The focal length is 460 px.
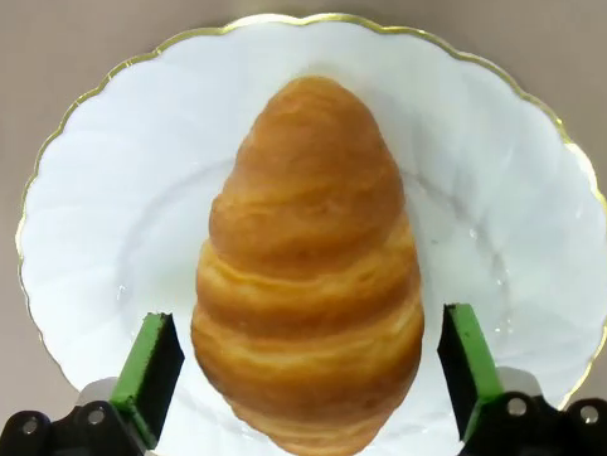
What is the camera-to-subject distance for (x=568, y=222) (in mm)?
126

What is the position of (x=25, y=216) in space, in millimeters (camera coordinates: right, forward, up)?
(-101, 147, 4)

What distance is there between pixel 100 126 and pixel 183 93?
0.030 metres

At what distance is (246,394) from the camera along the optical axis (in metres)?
0.111

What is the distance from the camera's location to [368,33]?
11.2 centimetres

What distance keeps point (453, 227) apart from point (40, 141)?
0.138m

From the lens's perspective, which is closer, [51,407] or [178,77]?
[178,77]

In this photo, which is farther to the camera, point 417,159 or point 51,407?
point 51,407

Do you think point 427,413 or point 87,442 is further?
point 427,413

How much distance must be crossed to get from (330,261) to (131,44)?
82 millimetres

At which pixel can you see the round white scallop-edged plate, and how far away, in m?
(500,202), 0.130 m

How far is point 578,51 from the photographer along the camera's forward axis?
0.107 metres

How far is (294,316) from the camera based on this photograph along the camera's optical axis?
0.105 metres

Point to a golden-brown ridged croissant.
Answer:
[310, 277]

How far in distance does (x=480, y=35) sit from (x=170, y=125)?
9.1 centimetres

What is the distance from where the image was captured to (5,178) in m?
0.146

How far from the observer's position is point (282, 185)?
0.102m

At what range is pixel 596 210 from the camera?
122 millimetres

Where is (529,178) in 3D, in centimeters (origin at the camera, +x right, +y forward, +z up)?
(6.6, 12.3, 1.5)
